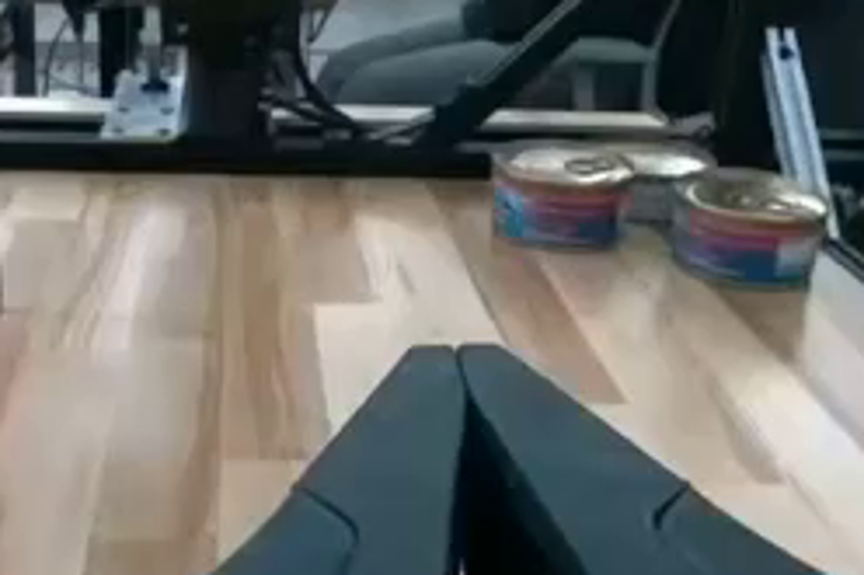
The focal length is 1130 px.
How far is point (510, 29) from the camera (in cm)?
215.6
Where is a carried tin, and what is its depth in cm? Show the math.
Position in the image: (747, 214)
Endpoints: (674, 226), (823, 226)
Apparent size = 823 - 674 = 149 px
True size ≈ 8.0 cm
Depth = focal length * true size / apparent size = 1130 * 8.0 / 149 = 60.7 cm
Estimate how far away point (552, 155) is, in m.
0.705
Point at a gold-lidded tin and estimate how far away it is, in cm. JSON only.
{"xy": [670, 162], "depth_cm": 73.1}
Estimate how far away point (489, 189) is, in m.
0.761
